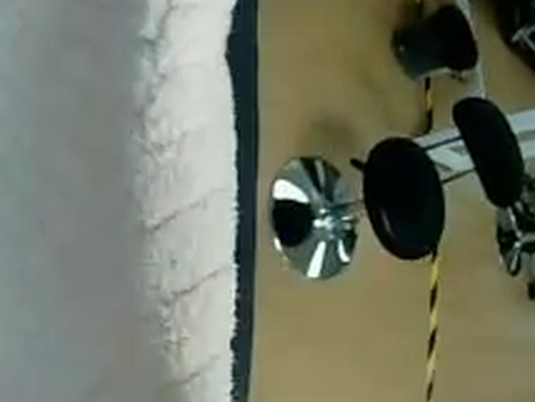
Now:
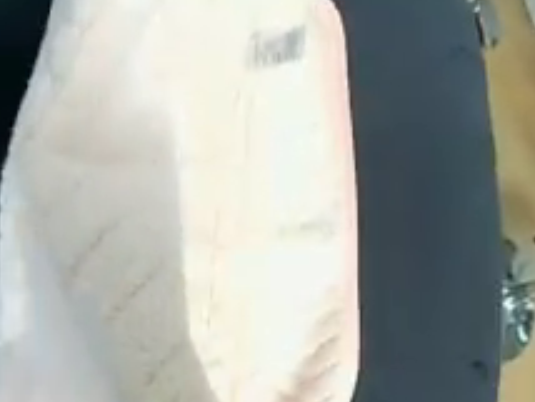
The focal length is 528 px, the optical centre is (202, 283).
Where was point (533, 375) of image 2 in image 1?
[357, 292]
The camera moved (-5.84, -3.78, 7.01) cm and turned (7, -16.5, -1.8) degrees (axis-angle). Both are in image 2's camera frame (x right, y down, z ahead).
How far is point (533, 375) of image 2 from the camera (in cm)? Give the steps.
Match in image 1: (357, 292)
Lens distortion: too large to triangulate
Depth by eye ≈ 129.4 cm
